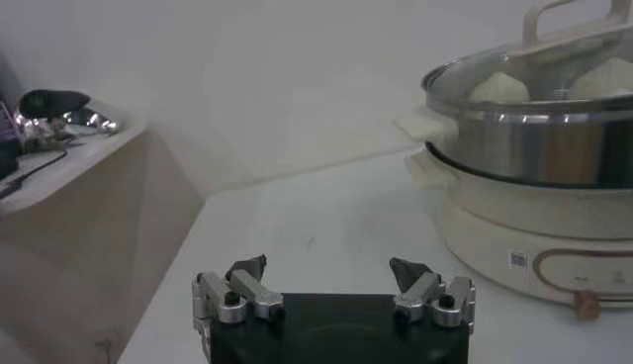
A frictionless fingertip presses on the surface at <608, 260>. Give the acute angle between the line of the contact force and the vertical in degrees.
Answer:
88
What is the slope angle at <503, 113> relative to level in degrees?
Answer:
85
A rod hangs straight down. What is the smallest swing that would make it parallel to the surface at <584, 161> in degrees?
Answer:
2
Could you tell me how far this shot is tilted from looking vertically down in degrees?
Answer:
63
